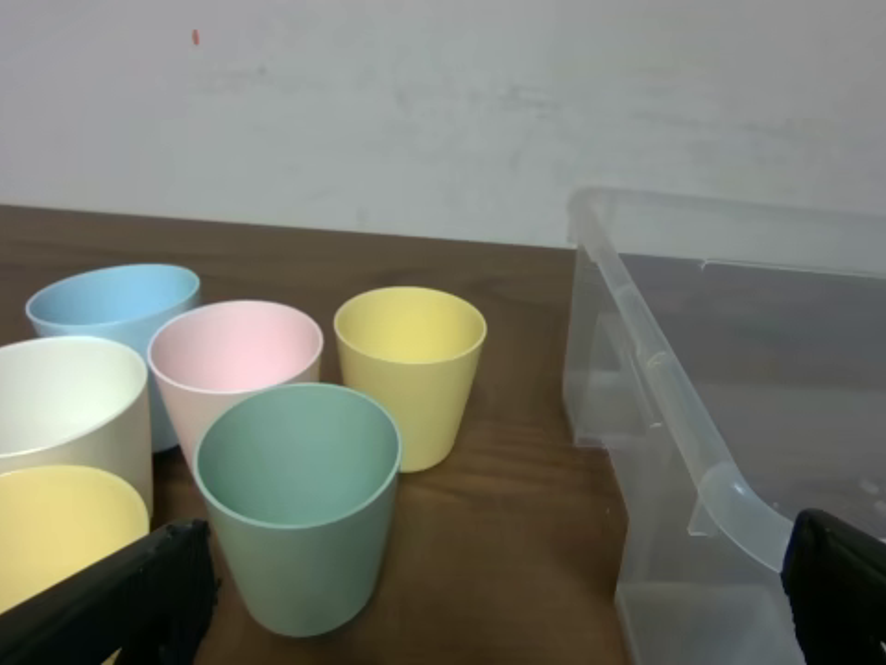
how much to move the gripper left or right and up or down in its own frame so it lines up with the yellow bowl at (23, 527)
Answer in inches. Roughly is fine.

left 6 in / down 3 in

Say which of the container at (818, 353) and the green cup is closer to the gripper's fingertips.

the green cup

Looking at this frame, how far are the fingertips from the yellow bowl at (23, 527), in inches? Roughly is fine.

8 in

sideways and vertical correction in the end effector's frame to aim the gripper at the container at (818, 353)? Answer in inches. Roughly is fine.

right 9 in / down 5 in

